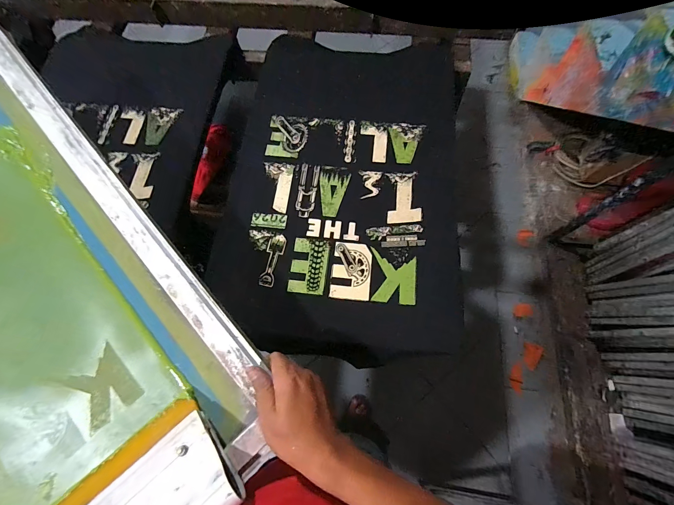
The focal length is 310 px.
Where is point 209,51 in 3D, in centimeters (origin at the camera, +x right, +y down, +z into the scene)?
(-29.8, -46.9, 71.5)

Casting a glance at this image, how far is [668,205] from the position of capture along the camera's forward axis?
1.02 meters

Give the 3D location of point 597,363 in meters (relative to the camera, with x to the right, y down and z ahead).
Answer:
(1.002, 0.427, 1.182)

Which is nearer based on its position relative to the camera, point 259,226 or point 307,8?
point 259,226

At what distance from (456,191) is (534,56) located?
79.3 centimetres

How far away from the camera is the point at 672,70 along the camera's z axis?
2.811ft

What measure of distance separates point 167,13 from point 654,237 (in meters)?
1.56

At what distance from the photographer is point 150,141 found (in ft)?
1.97

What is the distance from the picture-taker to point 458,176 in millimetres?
1617

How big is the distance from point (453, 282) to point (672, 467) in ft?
2.89

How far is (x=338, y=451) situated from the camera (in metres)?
0.30

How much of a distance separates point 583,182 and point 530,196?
0.673 ft

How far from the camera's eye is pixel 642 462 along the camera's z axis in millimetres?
1023

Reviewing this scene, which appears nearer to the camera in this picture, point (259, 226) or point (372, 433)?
point (259, 226)

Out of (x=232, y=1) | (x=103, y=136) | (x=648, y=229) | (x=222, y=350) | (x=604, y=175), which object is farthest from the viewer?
(x=604, y=175)

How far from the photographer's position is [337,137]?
1.925ft

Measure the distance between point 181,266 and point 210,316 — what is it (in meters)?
0.07

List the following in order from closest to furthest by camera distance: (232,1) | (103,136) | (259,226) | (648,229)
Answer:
(259,226), (103,136), (232,1), (648,229)

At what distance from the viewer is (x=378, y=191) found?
54.6 centimetres

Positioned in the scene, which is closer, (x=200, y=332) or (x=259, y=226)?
(x=200, y=332)

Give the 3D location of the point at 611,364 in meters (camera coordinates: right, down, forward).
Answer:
(1.028, 0.421, 1.150)

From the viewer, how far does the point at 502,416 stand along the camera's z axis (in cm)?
123.9

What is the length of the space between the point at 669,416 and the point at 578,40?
1.39m
